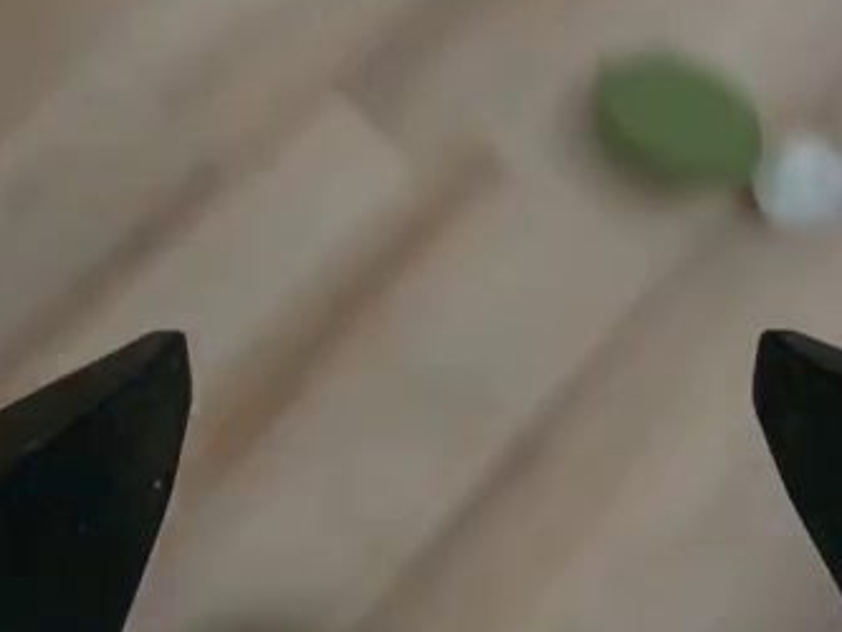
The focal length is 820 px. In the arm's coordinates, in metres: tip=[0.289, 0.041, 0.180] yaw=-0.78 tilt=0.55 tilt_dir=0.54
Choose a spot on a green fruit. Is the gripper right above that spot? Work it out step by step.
Green fruit: at (681, 122)
Going straight down, the gripper lands at: (359, 377)
Offset right in the picture ~ 0.102 m
Offset up in the picture ~ 0.084 m
Picture right, in the arm's axes = (cos(yaw), sin(yaw)) = (cos(-0.78), sin(-0.78)) = (0.711, -0.703)
Picture up, in the arm's axes = (-sin(yaw), cos(yaw)) = (0.703, 0.711)
Move = offset right * picture right + offset up * picture up = 0.102 * (0.711, -0.703) + 0.084 * (0.703, 0.711) = (0.132, -0.012) m
New position = tip + move = (0.289, 0.041) + (0.132, -0.012) = (0.421, 0.029) m
Distance to move = sqrt(0.132**2 + (-0.012)**2) = 0.133 m
Lined up (within 0.02 m)? 0.133 >= 0.02, so no
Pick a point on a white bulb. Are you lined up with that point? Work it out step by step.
White bulb: at (802, 175)
Going straight down, the gripper lands at: (359, 377)
Offset right in the picture ~ 0.157 m
Offset up in the picture ~ 0.072 m
Picture right, in the arm's axes = (cos(yaw), sin(yaw)) = (cos(-0.78), sin(-0.78)) = (0.711, -0.703)
Picture up, in the arm's axes = (-sin(yaw), cos(yaw)) = (0.703, 0.711)
Move = offset right * picture right + offset up * picture up = 0.157 * (0.711, -0.703) + 0.072 * (0.703, 0.711) = (0.162, -0.059) m
New position = tip + move = (0.289, 0.041) + (0.162, -0.059) = (0.451, -0.018) m
Distance to move = sqrt(0.162**2 + (-0.059)**2) = 0.172 m
Lined up (within 0.02 m)? 0.172 >= 0.02, so no
